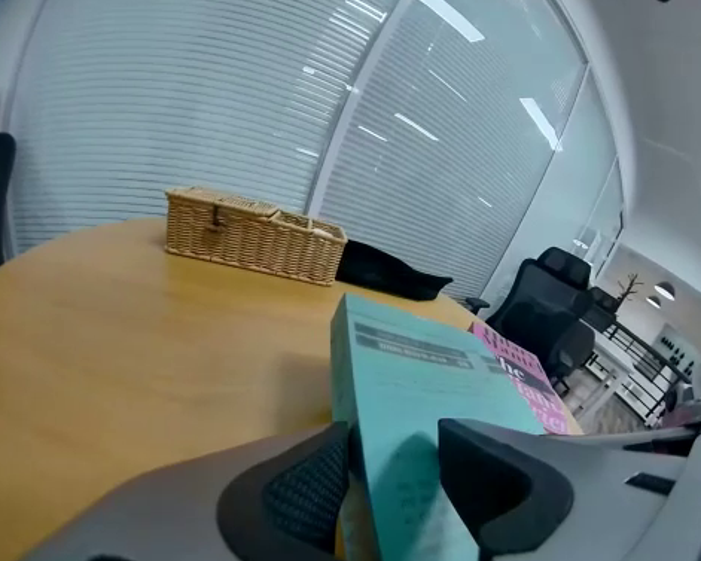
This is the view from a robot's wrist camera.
1. From the camera's point of view, is the spot at pixel (418, 503) or the spot at pixel (554, 219) farther away?
The spot at pixel (554, 219) lies farther out.
2. From the camera's point of view, is the spot at pixel (415, 433) or the spot at pixel (317, 127) farther away?
The spot at pixel (317, 127) lies farther out.
3. From the camera's point of view, is the spot at pixel (509, 197) or the spot at pixel (226, 188) farther away?
The spot at pixel (509, 197) lies farther out.
4. What's the distance to the spot at pixel (237, 274) from the camera position?
It's about 34.2cm away.
5. What is the direct line distance between the spot at pixel (509, 197) and the spot at pixel (554, 219)?
Approximately 61.0cm.
6. In three-dimensional space, how far apart are the spot at pixel (418, 503) and the spot at pixel (226, 188)?
I'd say 73.4cm.
